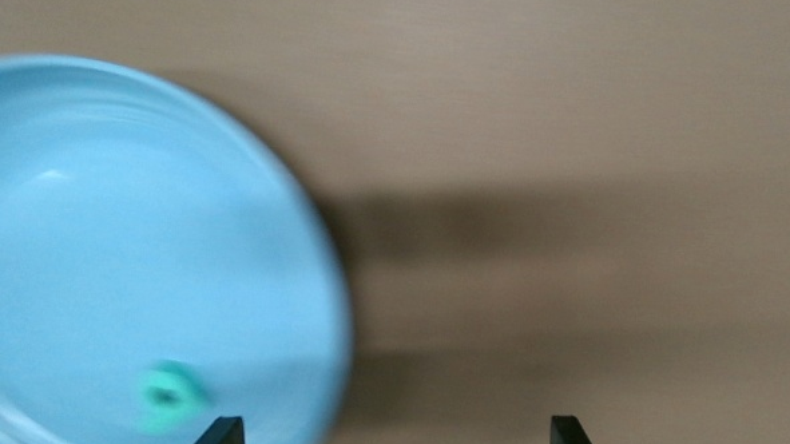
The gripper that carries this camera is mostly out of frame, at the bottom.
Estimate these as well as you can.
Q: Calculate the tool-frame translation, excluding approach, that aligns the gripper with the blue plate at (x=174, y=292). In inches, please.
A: The gripper should go 3.8 in to the left and 1.3 in up.
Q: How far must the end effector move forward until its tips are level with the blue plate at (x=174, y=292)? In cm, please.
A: Approximately 5.4 cm.
